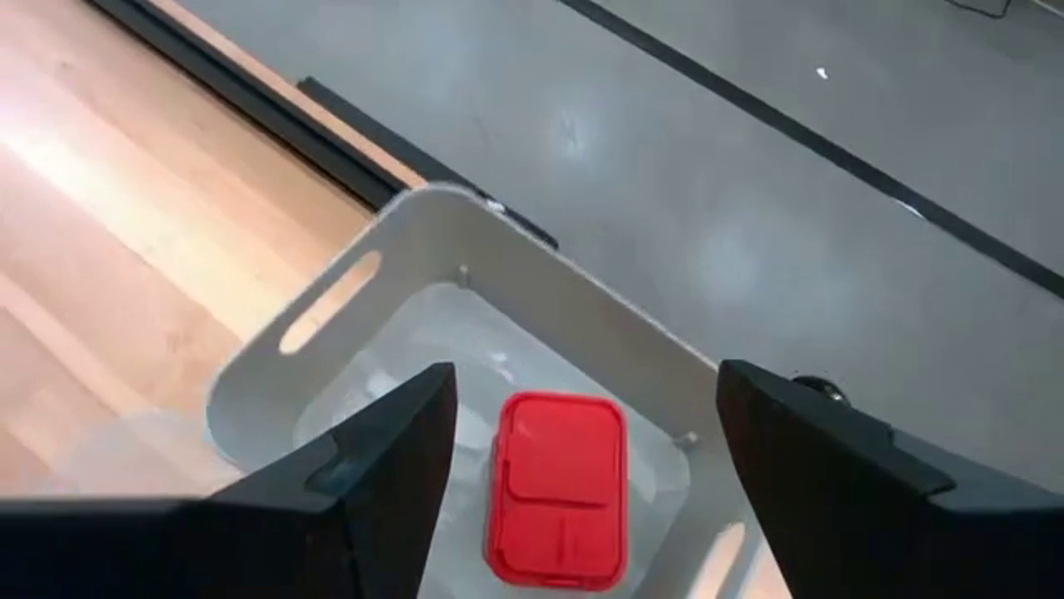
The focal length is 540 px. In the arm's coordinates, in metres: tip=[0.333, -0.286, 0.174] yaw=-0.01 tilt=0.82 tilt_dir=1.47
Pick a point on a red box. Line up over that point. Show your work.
Red box: pixel (559, 475)
Where the gripper would land: (532, 467)
Gap right in the picture: about 0.009 m
Gap up in the picture: about -0.002 m
Picture right, in the arm's axes = (cos(yaw), sin(yaw)) = (cos(-0.01), sin(-0.01)) = (1.000, -0.010)
Picture up, in the arm's axes = (-sin(yaw), cos(yaw)) = (0.010, 1.000)
Move = gap right * picture right + gap up * picture up = 0.009 * (1.000, -0.010) + (-0.002) * (0.010, 1.000) = (0.009, -0.002) m
New position = tip + move = (0.333, -0.286) + (0.009, -0.002) = (0.342, -0.288) m
Distance to move = sqrt(0.009^2 + (-0.002)^2) = 0.009 m
Lined up to begin with (within 0.02 m)? 0.009 < 0.02, so yes
